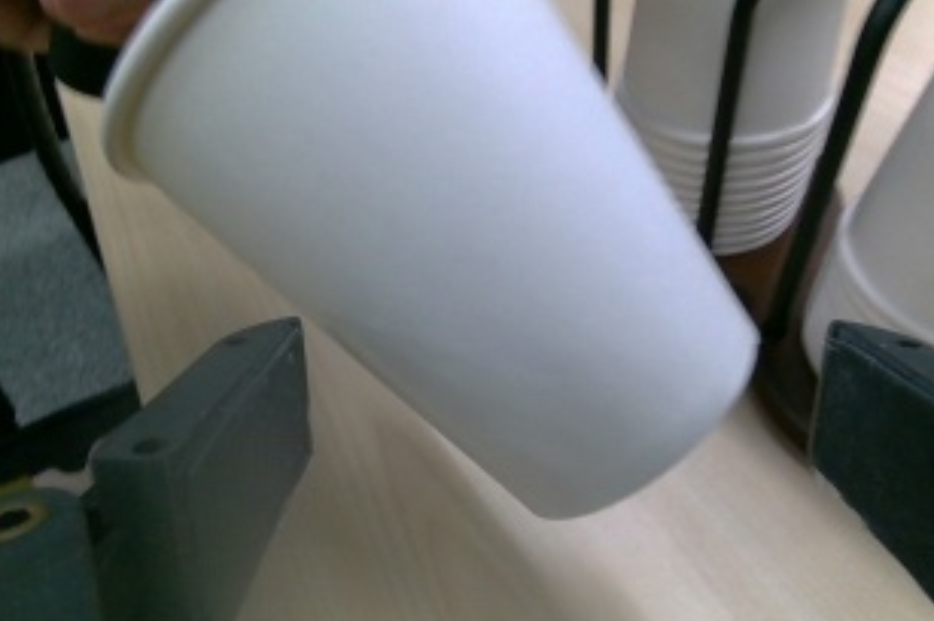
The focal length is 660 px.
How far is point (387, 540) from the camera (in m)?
0.202
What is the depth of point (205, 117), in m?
0.093
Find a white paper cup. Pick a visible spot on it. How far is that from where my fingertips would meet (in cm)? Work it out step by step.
Where the fingertips would meet: pixel (553, 351), depth: about 11.2 cm
White paper cup: pixel (360, 108), depth: about 9.2 cm
Forward = object depth - fingertip depth = 9.2 - 11.2 = -2.0 cm
Right of the fingertips: about -2.8 cm
Down from the fingertips: about -3.5 cm
Distance = sqrt(forward^2 + right^2 + down^2) = sqrt((-2.0)^2 + (-2.8)^2 + (-3.5)^2) = 4.9 cm
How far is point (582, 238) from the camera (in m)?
0.106
